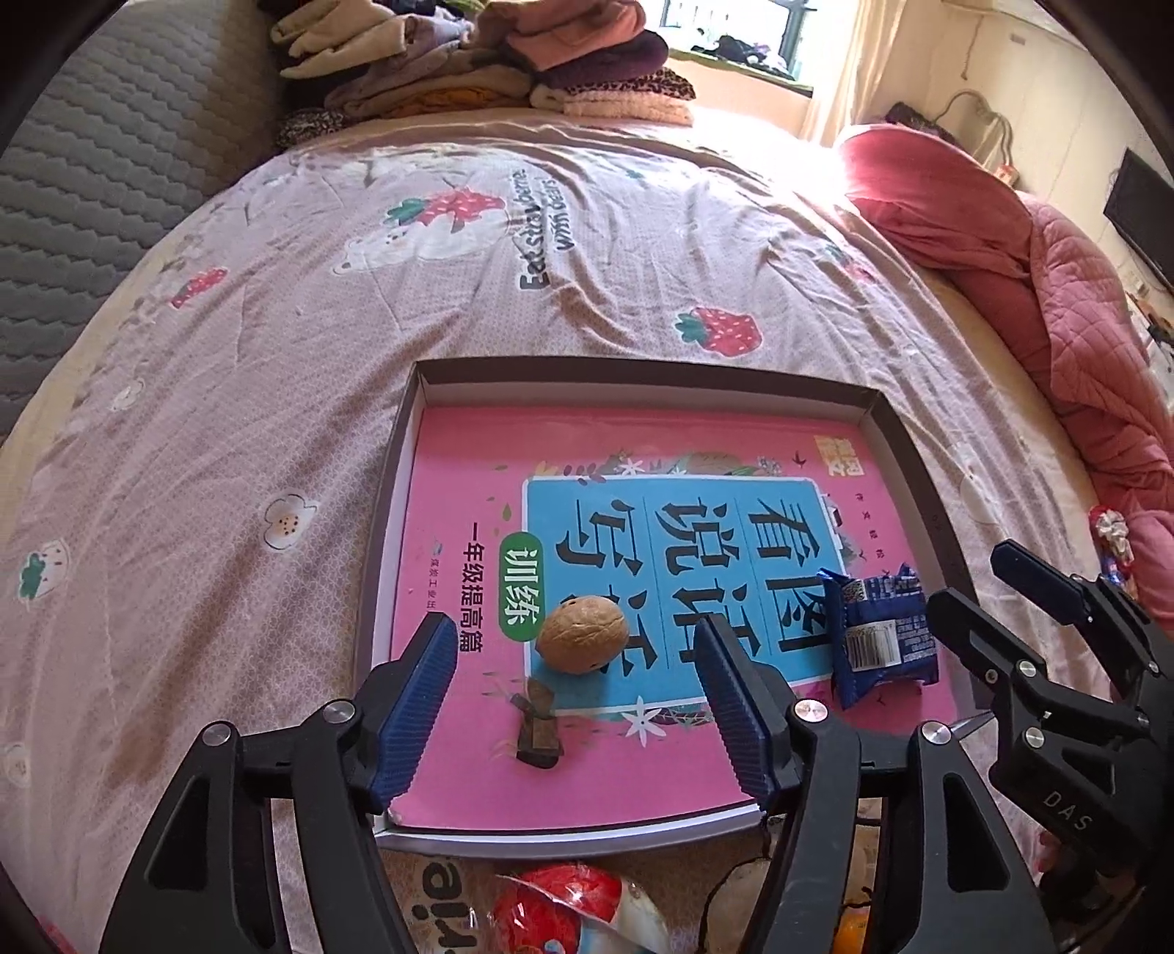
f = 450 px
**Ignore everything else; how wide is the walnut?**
3.4 cm.

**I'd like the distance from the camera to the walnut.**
15.9 cm.

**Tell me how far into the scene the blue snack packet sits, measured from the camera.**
16.6 cm.

